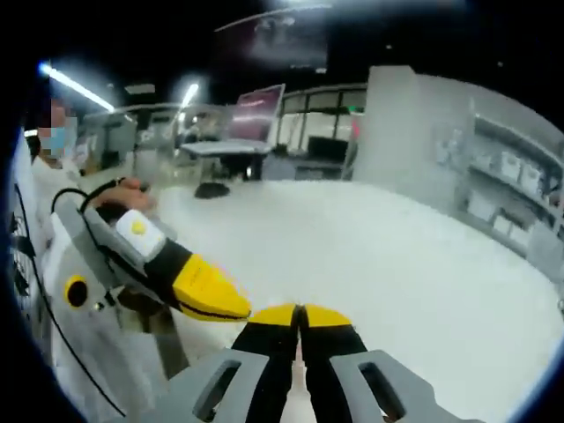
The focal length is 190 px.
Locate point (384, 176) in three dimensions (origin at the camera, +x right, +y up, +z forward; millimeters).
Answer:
(1327, 622, 2477)

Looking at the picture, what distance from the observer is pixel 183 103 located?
331.6cm

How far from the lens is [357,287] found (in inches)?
8.99

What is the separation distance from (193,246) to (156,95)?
16.170 ft

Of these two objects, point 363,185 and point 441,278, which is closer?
point 441,278

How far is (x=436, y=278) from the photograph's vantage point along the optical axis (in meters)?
0.26

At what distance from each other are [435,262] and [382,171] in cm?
250.6

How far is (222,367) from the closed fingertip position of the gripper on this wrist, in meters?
0.09

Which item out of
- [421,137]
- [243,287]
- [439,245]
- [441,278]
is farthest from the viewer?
[421,137]

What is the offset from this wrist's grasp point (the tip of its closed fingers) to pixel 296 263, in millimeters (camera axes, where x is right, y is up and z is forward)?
(-8, -8, 137)

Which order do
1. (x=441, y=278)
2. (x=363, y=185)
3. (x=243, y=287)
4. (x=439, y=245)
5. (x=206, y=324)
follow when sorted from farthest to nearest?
1. (x=363, y=185)
2. (x=439, y=245)
3. (x=441, y=278)
4. (x=243, y=287)
5. (x=206, y=324)

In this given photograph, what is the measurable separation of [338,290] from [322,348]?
0.552 ft

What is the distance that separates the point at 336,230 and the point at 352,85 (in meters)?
3.91

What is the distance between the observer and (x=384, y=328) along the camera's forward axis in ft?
0.54

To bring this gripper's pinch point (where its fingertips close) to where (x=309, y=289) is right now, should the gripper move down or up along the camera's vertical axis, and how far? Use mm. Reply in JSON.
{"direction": "down", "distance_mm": 31}

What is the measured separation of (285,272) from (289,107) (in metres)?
5.08

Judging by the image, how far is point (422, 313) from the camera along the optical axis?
18.2cm

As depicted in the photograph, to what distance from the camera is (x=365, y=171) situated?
262.6 centimetres

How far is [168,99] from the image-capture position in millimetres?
3004

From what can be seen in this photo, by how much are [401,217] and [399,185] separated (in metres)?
2.15

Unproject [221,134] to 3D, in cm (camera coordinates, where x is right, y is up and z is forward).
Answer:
(-184.3, 214.7, 414.2)

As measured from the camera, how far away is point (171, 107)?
10.311 feet

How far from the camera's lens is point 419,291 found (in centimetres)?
22.5

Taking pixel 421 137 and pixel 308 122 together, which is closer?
pixel 421 137

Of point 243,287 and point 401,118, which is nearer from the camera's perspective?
point 243,287

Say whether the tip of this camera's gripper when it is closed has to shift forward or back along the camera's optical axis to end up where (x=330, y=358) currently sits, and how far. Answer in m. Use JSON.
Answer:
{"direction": "back", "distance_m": 0.072}

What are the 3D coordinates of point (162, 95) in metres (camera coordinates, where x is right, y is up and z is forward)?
(-3.117, 2.921, 2.850)
